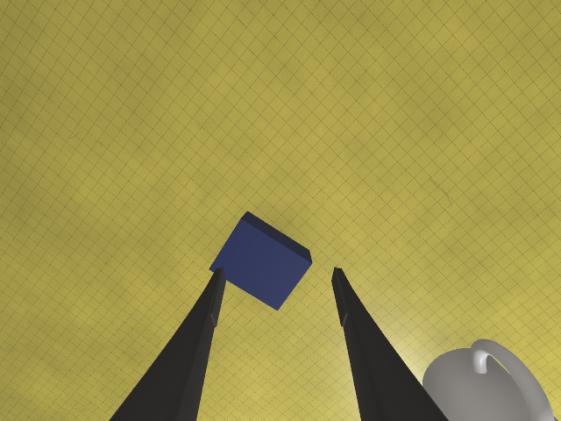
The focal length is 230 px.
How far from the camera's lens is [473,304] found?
0.623 ft

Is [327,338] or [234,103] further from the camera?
[327,338]

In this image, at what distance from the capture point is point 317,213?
18.0 cm

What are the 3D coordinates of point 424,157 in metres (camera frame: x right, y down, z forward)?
(0.104, -0.038, 0.169)

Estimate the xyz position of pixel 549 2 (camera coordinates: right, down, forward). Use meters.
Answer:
(0.169, -0.131, 0.147)

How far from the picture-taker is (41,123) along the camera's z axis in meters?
0.174

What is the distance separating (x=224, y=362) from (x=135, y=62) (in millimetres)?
249

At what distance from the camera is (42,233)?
0.192 meters

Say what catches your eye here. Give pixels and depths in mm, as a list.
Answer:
- block (262, 260): 162 mm
- mug (486, 386): 166 mm

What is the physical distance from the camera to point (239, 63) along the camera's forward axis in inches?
6.34

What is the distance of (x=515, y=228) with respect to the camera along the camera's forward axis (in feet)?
0.578

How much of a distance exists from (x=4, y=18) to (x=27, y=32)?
0.055ft

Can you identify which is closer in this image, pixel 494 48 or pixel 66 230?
pixel 494 48

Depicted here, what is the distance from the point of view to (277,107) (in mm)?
166

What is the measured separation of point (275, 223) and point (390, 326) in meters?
0.131

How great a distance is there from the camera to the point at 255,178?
176 millimetres

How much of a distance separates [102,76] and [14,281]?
0.190 metres
